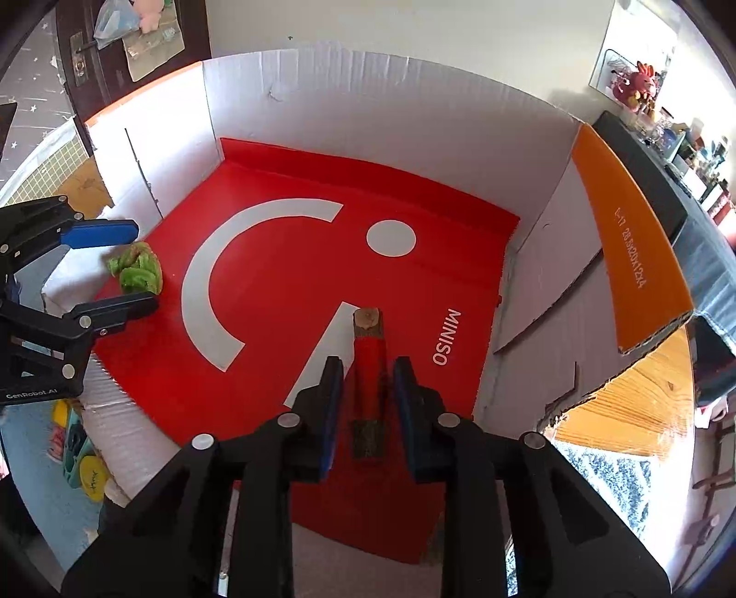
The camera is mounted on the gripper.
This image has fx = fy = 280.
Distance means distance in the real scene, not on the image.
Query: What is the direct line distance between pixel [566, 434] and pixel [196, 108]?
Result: They're about 0.356 m apart.
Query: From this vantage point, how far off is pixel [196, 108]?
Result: It's 0.167 m away.
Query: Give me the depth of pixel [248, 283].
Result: It's 0.159 m away.
